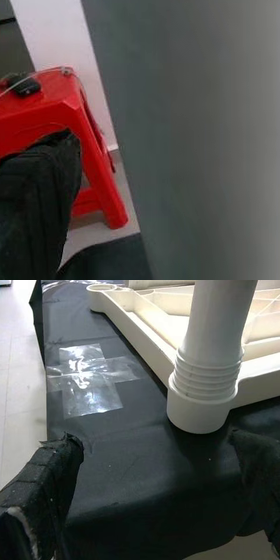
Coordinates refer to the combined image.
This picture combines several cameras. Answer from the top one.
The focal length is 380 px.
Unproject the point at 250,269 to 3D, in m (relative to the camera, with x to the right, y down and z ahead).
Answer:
(0.020, 0.023, 0.069)

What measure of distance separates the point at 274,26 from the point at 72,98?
993 millimetres

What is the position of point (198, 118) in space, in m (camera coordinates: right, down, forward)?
(0.009, -0.003, 0.059)

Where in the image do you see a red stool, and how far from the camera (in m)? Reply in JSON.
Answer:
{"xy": [37, 114], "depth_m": 1.008}

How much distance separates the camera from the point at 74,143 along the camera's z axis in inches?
4.20

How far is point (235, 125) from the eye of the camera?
0.058 m

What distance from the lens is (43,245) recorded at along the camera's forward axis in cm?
8.2

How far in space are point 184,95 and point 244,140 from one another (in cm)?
1.2

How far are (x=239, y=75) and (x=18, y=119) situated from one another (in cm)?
100.6

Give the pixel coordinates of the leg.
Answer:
(226, 98)

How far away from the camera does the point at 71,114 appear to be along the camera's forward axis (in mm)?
1016

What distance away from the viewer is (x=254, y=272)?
0.228ft

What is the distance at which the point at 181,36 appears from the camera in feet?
0.181

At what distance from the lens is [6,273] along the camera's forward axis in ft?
0.223

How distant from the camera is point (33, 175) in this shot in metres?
0.082
